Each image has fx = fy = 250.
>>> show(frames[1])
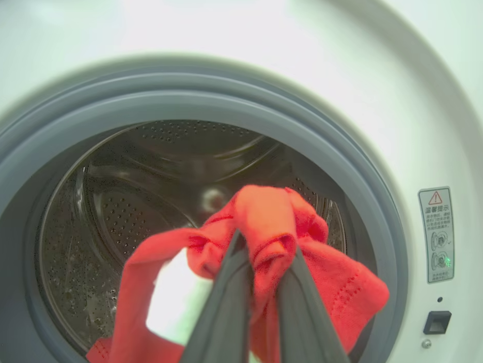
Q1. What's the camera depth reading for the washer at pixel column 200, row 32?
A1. Approximately 15.1 cm.

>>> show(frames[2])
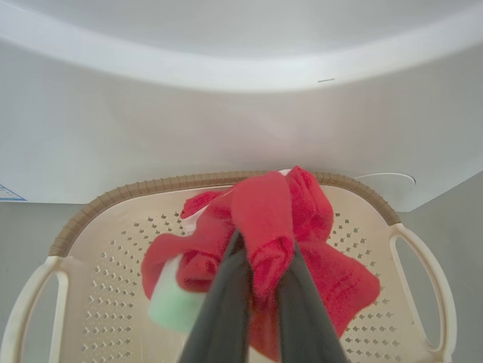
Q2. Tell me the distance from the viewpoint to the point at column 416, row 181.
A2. Approximately 31.4 cm.

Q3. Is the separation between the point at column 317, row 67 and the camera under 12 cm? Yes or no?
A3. No.

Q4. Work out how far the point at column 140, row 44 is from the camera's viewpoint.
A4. Approximately 17.6 cm.

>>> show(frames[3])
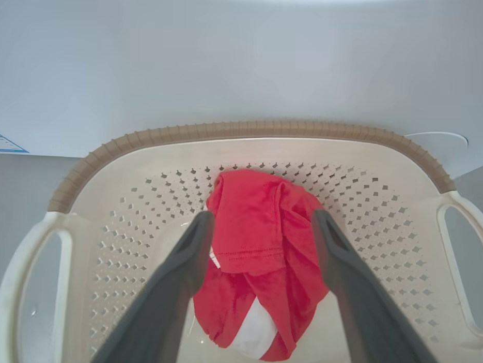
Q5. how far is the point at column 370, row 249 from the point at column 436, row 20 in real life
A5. Approximately 19.3 cm.

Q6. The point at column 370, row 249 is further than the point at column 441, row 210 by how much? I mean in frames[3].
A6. Approximately 6.1 cm.

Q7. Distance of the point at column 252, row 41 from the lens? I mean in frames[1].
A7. Approximately 15.4 cm.

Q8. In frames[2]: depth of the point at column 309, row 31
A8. Approximately 16.4 cm.

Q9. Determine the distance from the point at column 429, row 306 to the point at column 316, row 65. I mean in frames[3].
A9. Approximately 20.1 cm.

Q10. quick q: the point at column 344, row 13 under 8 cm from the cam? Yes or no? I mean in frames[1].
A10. No.

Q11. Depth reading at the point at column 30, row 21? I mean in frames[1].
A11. Approximately 15.2 cm.

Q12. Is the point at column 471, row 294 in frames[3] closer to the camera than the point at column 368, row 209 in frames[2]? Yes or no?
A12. No.

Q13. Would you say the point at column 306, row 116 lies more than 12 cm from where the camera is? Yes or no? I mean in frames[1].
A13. Yes.

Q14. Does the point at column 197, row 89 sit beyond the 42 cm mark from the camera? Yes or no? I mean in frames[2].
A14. No.

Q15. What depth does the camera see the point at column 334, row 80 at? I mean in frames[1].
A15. Approximately 16.2 cm.

